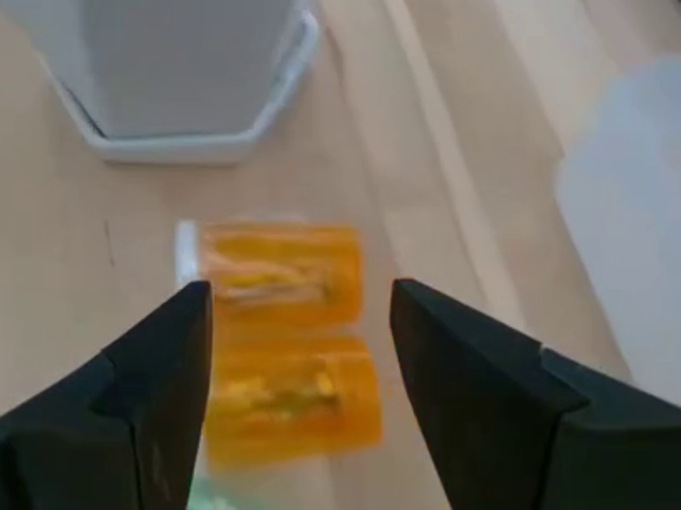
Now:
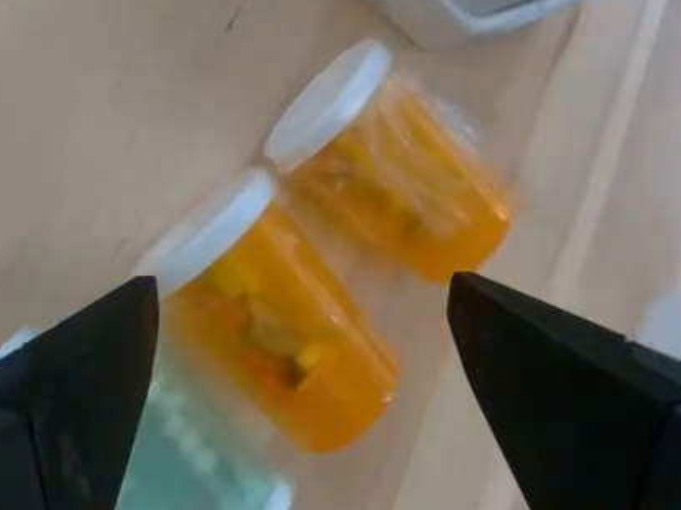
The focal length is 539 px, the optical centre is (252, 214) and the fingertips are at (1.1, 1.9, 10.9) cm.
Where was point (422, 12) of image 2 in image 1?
[214, 150]
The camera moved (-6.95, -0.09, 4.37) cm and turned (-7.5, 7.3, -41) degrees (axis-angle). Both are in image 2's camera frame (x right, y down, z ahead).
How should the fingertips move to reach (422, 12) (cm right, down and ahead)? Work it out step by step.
Match in image 1: (214, 150)
Lens distortion: small
With the camera's turn undone = (214, 150) rotated by (7.5, -7.3, 41) degrees = (226, 48)
Parallax in x = 226 - 422 = -196 px
Pixels from centre = 226 - 252 = -26 px
Depth = (focal length · move right - pixels from centre · move ahead) / parallax = (539 · (-6.95) - (-26) · 4.37) / (-196) = (-3746.05 - (-113.62)) / (-196) = -3632.43 / (-196) = 18.5 cm
Right of the camera = (x - centre x) · depth / focal length = (422 - 252) · 18.5 / 539 = 5.8 cm
Down from the camera = (y - centre y) · depth / focal length = (12 - 214) · 18.5 / 539 = -6.9 cm
From the fingertips = (right, down, depth) - fingertips = (5.8, -6.9, 18.5) - (1.1, 1.9, 10.9) = (4.7, -8.8, 7.6) cm
Between the fingers? no
